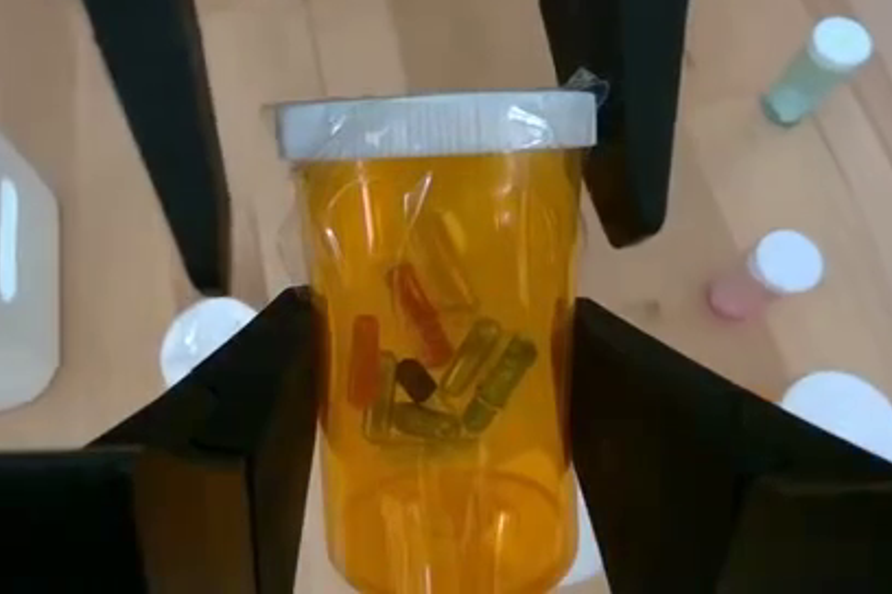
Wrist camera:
Let me know whether the white cap near x=785, y=256 exceeds 0.017 m in width. yes
How far is the white cap near x=785, y=256 from where the picture was taken, in meters? Digits only. 0.286
